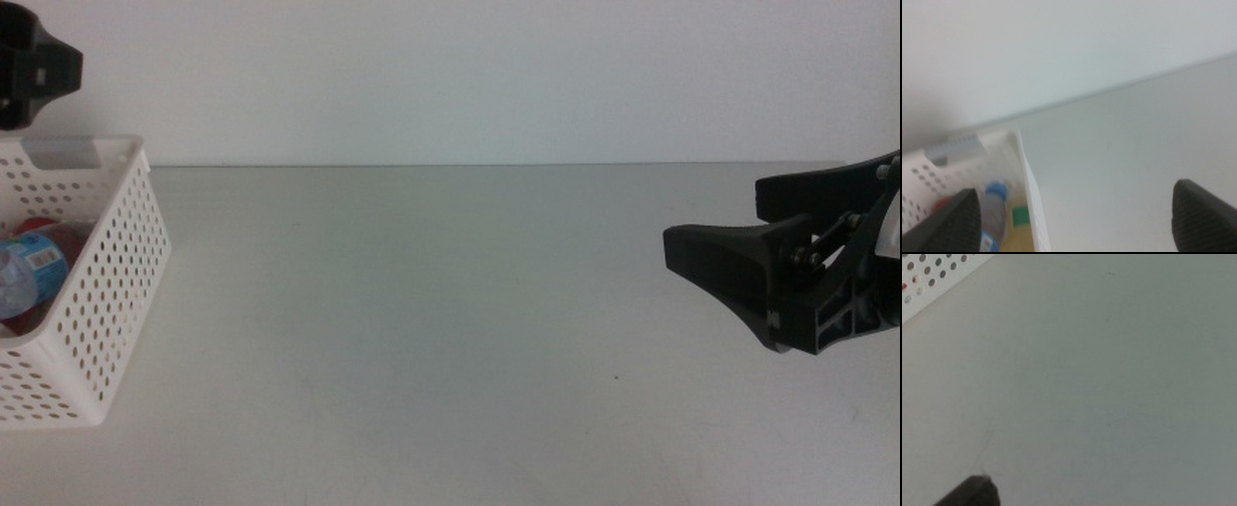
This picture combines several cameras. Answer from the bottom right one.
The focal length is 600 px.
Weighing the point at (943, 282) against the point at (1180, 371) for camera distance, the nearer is the point at (1180, 371).
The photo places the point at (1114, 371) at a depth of 55.2cm.
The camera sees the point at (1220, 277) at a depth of 62.0cm.
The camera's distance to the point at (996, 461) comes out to 50.2cm.
